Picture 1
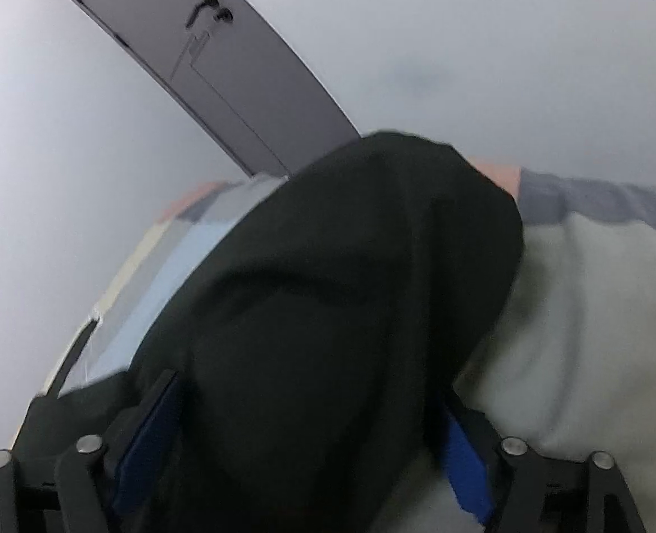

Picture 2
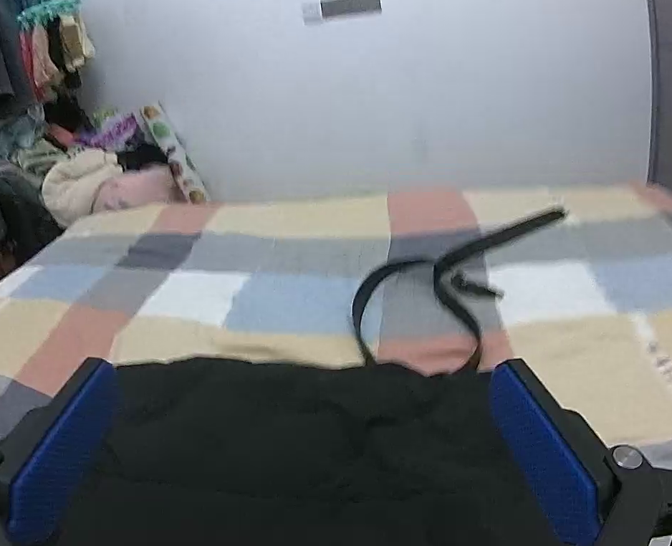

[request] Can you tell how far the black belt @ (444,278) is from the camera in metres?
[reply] 0.729 m.
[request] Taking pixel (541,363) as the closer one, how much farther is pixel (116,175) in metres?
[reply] 1.359 m.
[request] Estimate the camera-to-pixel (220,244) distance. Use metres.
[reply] 0.985 m.
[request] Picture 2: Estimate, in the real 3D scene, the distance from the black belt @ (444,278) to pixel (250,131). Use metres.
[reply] 1.577 m.
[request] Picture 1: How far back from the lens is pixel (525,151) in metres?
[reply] 0.635 m.
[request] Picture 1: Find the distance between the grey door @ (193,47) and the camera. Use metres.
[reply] 0.991 m.
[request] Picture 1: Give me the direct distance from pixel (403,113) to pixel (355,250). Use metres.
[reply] 0.801 m.
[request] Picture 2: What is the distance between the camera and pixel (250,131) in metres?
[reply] 2.020 m.
